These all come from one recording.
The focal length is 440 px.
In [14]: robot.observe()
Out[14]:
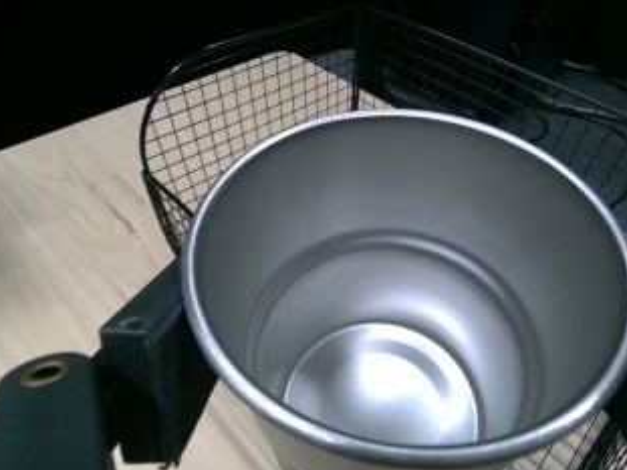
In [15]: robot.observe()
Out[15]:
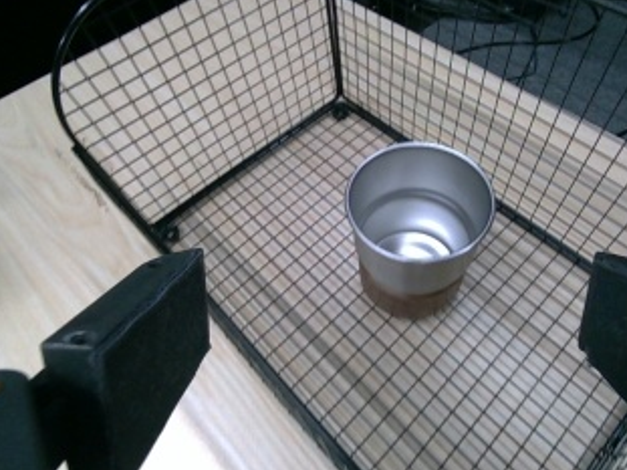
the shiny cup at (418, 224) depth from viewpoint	11.5 inches
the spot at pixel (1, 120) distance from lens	17.7 inches
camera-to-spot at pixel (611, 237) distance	11.2 inches
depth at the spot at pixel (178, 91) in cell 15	17.4 inches
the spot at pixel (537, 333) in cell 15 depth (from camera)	10.5 inches
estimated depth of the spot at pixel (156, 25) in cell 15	20.2 inches
